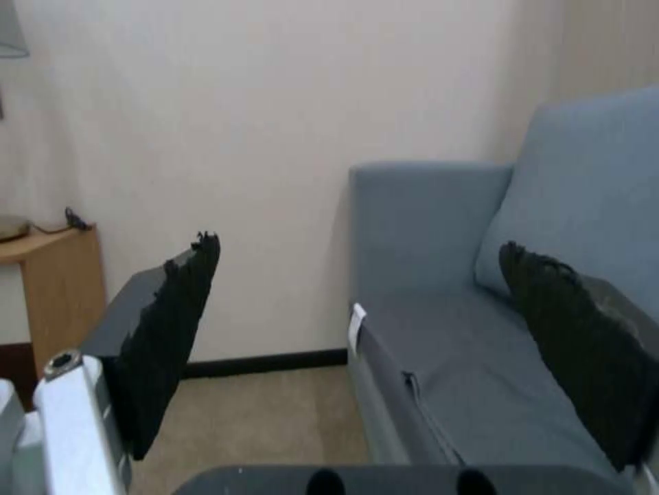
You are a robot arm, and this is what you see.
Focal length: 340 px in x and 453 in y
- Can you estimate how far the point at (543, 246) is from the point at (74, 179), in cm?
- 136.0cm
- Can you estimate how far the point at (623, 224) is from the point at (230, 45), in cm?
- 107.8cm
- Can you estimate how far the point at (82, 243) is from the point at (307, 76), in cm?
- 78.7cm
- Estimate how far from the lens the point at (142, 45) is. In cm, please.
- 102.5cm
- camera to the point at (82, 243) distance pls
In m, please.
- 0.982m
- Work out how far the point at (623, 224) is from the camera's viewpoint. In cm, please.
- 65.2cm
